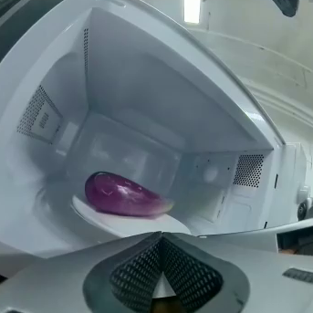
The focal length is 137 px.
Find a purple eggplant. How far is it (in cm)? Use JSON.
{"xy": [121, 195], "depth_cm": 14.4}
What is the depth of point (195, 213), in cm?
26.4
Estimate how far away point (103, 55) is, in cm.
11.6
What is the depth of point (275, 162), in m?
0.182
